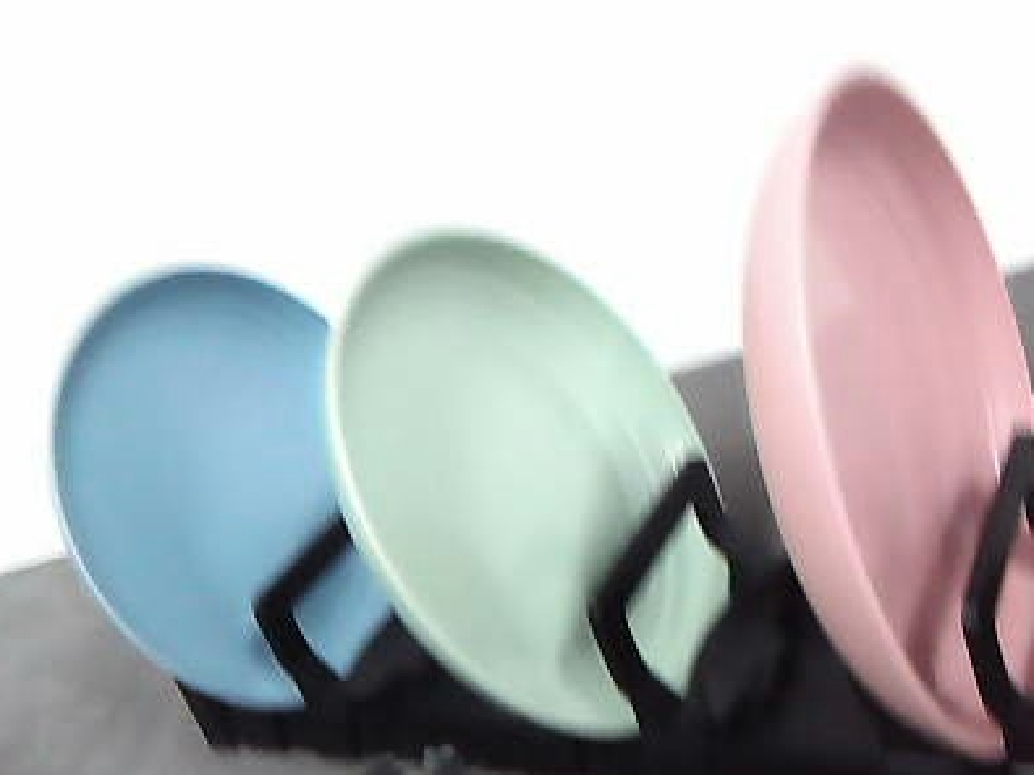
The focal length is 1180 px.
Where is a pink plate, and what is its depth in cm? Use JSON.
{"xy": [891, 394], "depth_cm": 40.0}
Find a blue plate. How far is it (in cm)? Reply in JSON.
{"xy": [192, 454], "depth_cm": 54.1}
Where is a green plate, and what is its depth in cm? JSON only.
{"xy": [511, 433], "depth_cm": 48.0}
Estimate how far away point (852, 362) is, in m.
0.38
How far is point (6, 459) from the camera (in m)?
0.85
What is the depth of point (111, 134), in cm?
73.6
